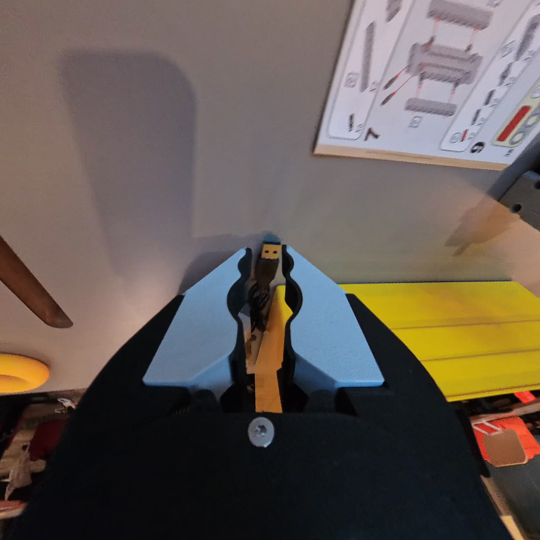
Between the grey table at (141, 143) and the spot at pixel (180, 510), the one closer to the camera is the spot at pixel (180, 510).
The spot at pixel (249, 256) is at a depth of 5.1 inches.
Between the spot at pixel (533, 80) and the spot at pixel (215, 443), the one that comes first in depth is the spot at pixel (215, 443).
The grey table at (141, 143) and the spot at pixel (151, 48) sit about 1.4 inches from each other.
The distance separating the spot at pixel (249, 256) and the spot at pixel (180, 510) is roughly 4.0 inches.
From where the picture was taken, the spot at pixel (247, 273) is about 5.1 inches away.
